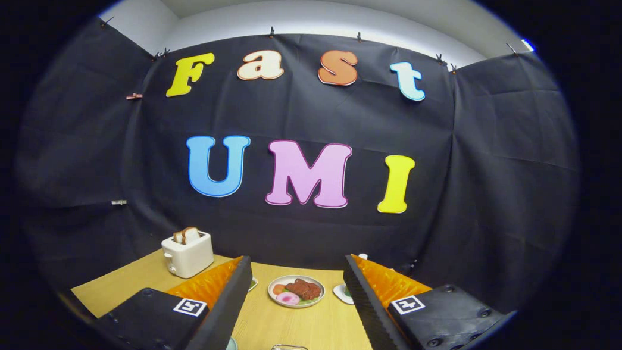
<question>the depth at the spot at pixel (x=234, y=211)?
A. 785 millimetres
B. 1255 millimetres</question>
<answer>A.</answer>
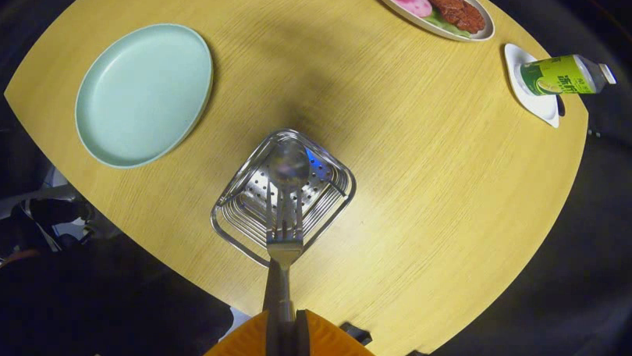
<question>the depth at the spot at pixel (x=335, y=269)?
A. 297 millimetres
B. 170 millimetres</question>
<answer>A.</answer>
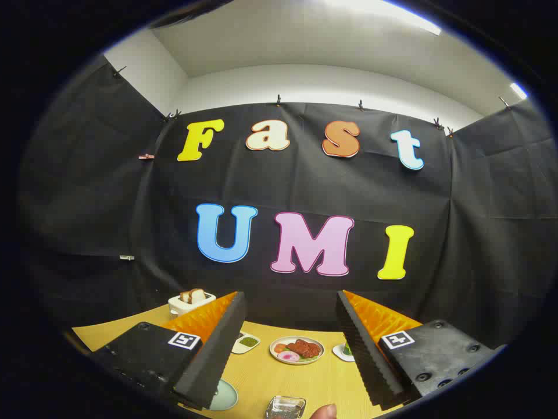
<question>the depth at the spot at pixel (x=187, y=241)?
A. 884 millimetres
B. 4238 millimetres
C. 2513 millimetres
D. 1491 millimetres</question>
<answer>A.</answer>
